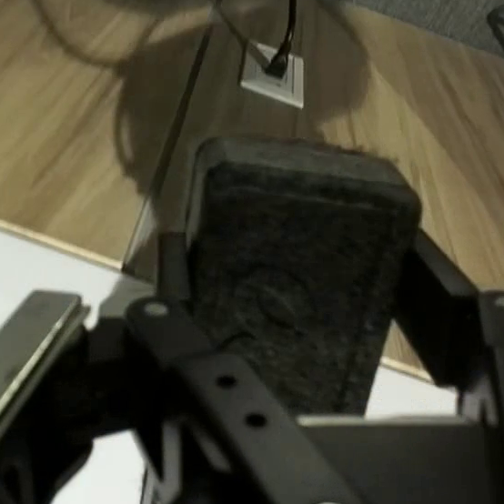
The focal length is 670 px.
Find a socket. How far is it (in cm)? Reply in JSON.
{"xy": [274, 76], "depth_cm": 84.9}
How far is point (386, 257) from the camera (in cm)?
14.5
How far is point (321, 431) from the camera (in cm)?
9.5
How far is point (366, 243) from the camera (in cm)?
14.4
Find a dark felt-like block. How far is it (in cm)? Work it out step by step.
Position in the image: (300, 221)
Edge pixels: (178, 247), (394, 298)
Size in pixels = sqrt((394 - 178)^2 + (298 - 247)^2) = 222 px
Real size: about 4.9 cm
Distance = focal length * real size / size in pixels = 670 * 4.9 / 222 = 14.8 cm
